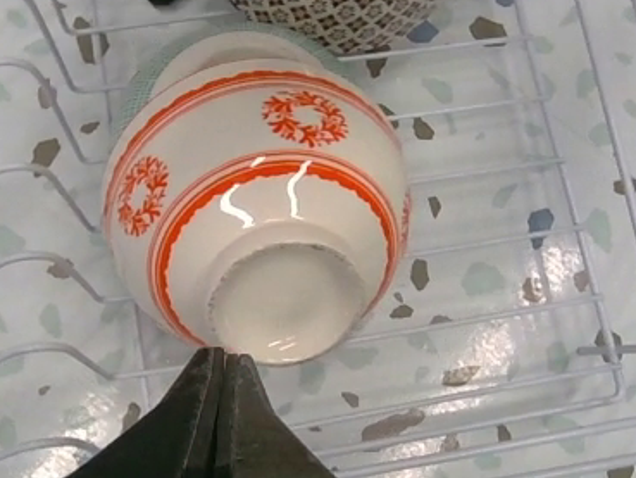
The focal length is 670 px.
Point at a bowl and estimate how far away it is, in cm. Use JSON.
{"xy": [257, 188], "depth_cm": 19.8}
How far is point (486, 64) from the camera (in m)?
0.32
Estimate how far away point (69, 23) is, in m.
0.31
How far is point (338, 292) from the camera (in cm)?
20.5
